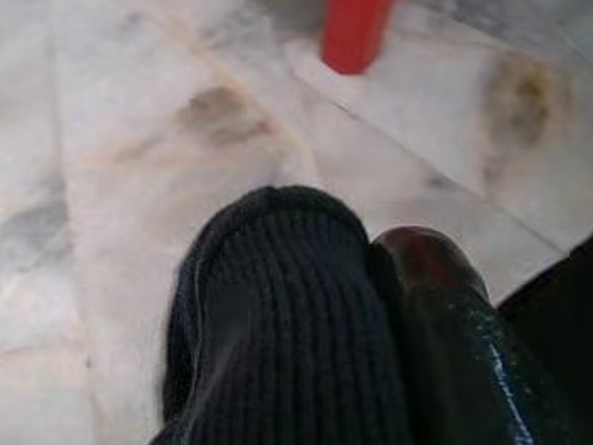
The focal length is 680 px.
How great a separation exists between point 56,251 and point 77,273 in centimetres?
3.9

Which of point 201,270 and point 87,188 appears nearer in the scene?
point 201,270

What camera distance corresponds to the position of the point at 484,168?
35.11 inches

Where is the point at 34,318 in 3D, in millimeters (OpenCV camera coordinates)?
(-294, 107, 732)

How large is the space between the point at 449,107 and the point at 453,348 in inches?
35.47

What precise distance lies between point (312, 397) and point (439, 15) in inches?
40.14

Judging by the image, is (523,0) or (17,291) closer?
(17,291)

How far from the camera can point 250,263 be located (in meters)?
0.07

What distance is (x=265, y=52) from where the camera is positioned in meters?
0.95

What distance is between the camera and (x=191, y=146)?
866mm

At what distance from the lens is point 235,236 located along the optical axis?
0.260 ft

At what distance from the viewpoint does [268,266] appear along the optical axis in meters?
0.07

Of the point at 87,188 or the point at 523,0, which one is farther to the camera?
the point at 523,0

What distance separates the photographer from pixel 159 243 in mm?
798

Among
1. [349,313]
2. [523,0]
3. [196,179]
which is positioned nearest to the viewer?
[349,313]

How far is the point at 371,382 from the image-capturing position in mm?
59

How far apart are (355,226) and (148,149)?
801 millimetres

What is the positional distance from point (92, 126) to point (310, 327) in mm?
852

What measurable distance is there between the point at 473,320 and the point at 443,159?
0.84 m

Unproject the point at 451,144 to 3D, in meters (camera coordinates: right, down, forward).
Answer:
(0.199, -0.099, 0.903)

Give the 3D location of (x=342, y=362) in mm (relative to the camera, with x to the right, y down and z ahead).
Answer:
(4, 12, 60)

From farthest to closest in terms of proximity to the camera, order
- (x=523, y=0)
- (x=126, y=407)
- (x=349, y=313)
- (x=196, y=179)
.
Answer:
(x=523, y=0) > (x=196, y=179) > (x=126, y=407) > (x=349, y=313)

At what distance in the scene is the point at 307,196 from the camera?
0.08 metres
